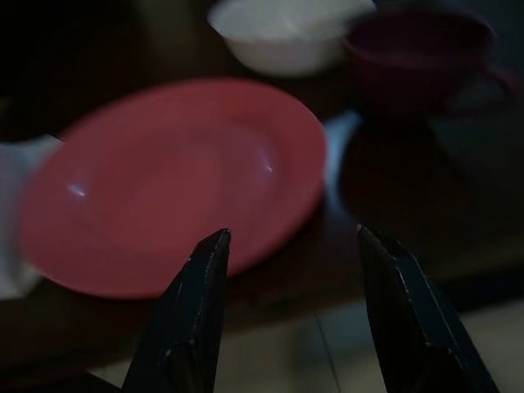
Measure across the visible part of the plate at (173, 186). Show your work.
Real span ≈ 20.3 cm
Endpoints: (19, 229), (325, 145)
Span in the image = √((325 − 19)² + (229 − 145)²) = 317 px
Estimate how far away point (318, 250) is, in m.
0.20
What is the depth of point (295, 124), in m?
0.25
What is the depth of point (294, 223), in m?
0.19
